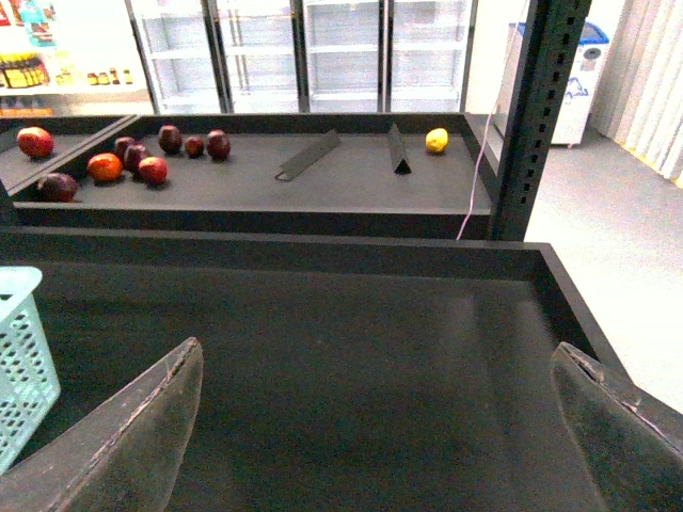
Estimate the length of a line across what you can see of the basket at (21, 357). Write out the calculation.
Actual size ~ 21.0 cm
Opposite edges: (30, 267), (30, 436)
Size in pixels = 436 - 267 = 169 px
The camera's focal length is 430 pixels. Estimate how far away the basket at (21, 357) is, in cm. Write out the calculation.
Depth = focal length * actual size / size in pixels = 430 * 21.0 / 169 = 53.4 cm
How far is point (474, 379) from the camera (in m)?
0.602
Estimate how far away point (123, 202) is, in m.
1.094
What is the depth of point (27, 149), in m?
1.377
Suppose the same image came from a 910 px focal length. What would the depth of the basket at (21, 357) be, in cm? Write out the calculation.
Depth = focal length * actual size / size in pixels = 910 * 21.0 / 169 = 113.1 cm
